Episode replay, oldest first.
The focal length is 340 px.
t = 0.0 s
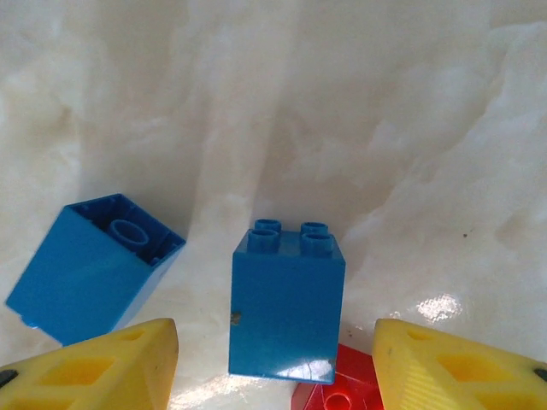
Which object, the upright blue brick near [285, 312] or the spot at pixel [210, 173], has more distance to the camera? the spot at pixel [210, 173]
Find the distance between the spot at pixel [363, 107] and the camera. 11.6 cm
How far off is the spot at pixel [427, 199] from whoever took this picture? 11.9 cm
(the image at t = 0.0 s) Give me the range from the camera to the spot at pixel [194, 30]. 11.5 cm
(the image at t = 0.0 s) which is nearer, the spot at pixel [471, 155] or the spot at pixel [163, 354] the spot at pixel [163, 354]
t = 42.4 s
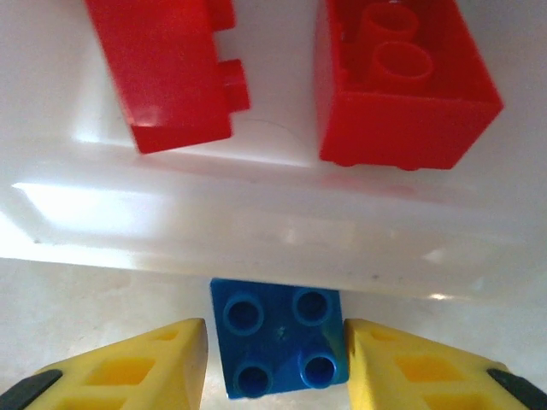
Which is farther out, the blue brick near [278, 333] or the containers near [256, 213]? the blue brick
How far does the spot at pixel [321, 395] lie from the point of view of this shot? 10.6 cm
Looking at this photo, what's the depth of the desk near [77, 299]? 10.0 cm
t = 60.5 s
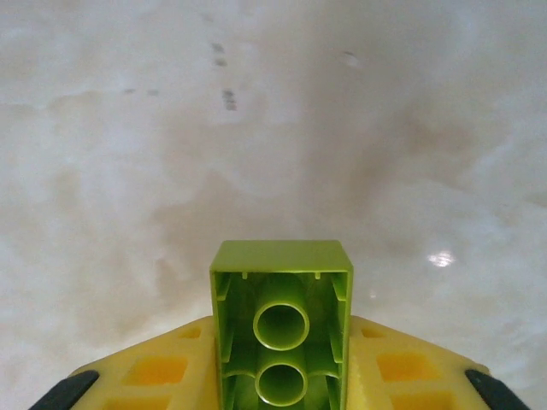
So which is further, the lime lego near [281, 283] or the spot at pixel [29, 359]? the spot at pixel [29, 359]
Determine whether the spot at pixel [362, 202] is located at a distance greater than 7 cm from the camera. yes
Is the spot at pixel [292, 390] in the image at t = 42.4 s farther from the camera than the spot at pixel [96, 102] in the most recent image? no
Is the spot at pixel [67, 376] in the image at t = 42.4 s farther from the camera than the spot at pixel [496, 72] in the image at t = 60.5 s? no
